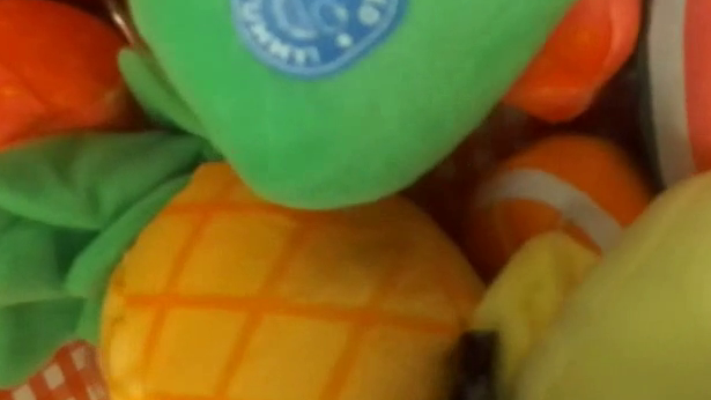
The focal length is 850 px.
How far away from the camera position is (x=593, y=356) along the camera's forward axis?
0.434 feet

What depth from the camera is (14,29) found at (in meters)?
0.19

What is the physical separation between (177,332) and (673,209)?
0.308ft

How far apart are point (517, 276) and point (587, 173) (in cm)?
3.3

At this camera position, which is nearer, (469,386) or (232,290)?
(469,386)

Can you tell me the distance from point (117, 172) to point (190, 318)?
0.125 ft

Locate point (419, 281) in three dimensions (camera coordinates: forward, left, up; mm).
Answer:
(161, -12, -16)

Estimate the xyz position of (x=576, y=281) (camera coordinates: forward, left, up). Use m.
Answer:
(0.151, -0.040, -0.015)

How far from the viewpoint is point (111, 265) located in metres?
0.18

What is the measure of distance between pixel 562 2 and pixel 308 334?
0.07m

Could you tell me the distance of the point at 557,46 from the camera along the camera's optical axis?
0.18m

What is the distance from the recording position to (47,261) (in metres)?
0.18

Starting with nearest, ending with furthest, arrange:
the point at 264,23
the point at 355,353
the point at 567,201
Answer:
the point at 264,23, the point at 355,353, the point at 567,201

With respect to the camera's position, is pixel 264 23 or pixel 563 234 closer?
pixel 264 23

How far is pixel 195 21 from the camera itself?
12.5 cm

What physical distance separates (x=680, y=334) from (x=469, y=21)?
5.9 centimetres

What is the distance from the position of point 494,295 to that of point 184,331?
0.06m

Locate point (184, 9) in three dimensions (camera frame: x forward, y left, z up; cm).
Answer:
(12.6, 2.3, 2.6)

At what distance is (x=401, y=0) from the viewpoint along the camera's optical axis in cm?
11.9

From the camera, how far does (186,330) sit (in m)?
0.16

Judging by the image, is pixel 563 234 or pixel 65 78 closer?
pixel 563 234

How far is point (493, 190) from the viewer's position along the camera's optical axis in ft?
0.60

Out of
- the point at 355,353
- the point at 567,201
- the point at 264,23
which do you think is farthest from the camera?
the point at 567,201
